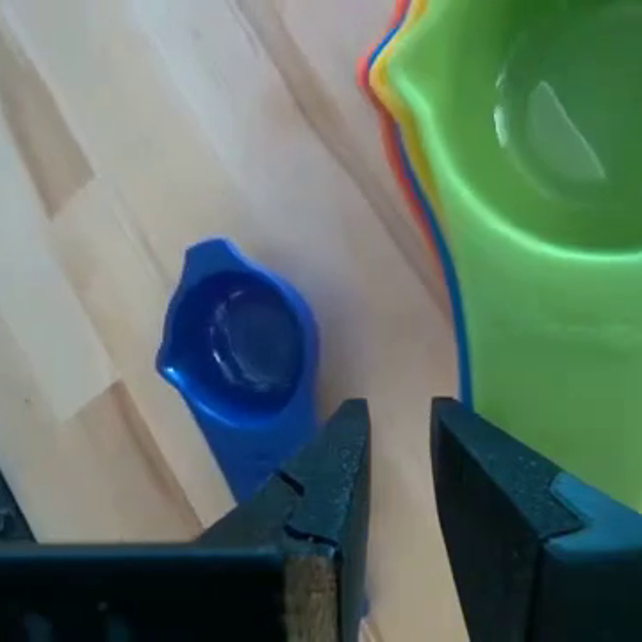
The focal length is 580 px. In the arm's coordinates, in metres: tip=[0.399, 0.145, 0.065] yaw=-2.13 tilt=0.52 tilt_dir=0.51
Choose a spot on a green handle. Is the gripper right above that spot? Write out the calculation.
Green handle: at (580, 386)
Where the gripper would land: (493, 361)
Error right in the picture ≈ 0.029 m
Error up in the picture ≈ 0.006 m (measured parallel to the ground, though from here the point appears below the landing spot)
Picture right, in the arm's axes = (cos(yaw), sin(yaw)) = (cos(-2.13), sin(-2.13)) = (-0.531, -0.848)
Picture up, in the arm's axes = (-sin(yaw), cos(yaw)) = (0.848, -0.531)
Move = error right × picture right + error up × picture up = 0.029 × (-0.531, -0.848) + 0.006 × (0.848, -0.531) = (-0.010, -0.028) m
Target = tip + move = (0.399, 0.145) + (-0.010, -0.028) = (0.389, 0.117) m
Distance to move = √((-0.010)² + (-0.028)²) = 0.030 m
Lined up (within 0.02 m)? 0.030 ≥ 0.02, so no
